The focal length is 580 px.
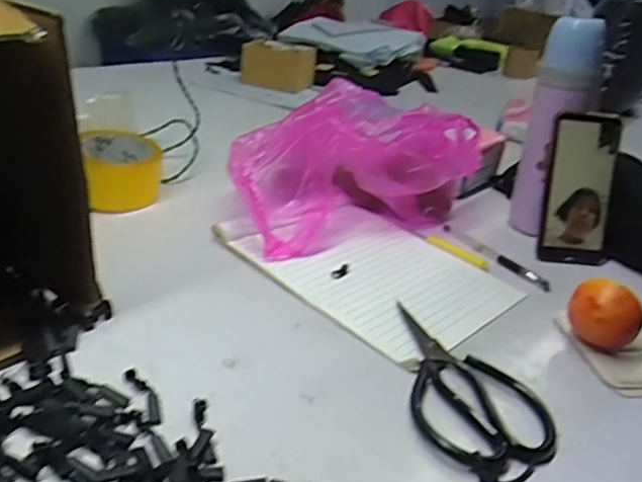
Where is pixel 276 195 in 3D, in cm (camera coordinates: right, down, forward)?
(-4.8, -4.8, 61.6)

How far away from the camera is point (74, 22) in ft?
8.225

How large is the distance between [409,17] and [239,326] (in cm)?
197.6

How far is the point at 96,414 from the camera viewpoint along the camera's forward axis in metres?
0.380

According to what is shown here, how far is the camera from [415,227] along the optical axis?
683 millimetres

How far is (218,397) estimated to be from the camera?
1.379 ft

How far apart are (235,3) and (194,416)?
2.673m

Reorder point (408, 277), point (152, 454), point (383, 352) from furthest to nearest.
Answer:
point (408, 277), point (383, 352), point (152, 454)

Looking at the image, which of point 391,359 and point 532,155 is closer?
point 391,359

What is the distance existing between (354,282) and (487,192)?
13.06 inches

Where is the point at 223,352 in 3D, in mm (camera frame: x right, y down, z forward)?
(-77, 89, 458)

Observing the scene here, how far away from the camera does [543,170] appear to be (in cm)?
66.8

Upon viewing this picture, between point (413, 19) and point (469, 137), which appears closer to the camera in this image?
point (469, 137)

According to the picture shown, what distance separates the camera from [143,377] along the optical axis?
0.421 metres

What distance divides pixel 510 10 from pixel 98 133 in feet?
5.585

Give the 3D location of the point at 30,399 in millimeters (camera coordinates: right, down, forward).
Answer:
(-199, 108, 394)

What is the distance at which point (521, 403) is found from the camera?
0.435 meters

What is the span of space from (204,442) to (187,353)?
0.091 m

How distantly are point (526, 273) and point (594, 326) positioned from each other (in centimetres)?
13.4

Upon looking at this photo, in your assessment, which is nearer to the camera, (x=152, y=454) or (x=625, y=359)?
(x=152, y=454)

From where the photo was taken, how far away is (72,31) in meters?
2.561

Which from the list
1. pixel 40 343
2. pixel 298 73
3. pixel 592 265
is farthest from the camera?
pixel 298 73

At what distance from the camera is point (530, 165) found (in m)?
0.714
